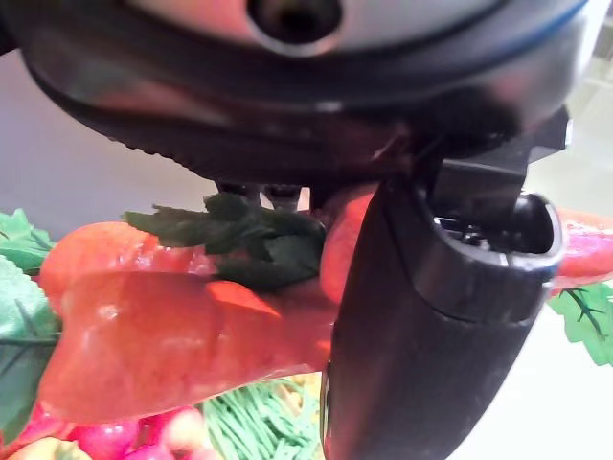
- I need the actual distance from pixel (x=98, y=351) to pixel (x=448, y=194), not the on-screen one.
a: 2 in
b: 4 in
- b
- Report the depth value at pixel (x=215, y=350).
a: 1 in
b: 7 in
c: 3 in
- c
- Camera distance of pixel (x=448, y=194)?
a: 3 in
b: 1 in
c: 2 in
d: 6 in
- c
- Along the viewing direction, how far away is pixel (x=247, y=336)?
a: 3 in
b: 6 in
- a
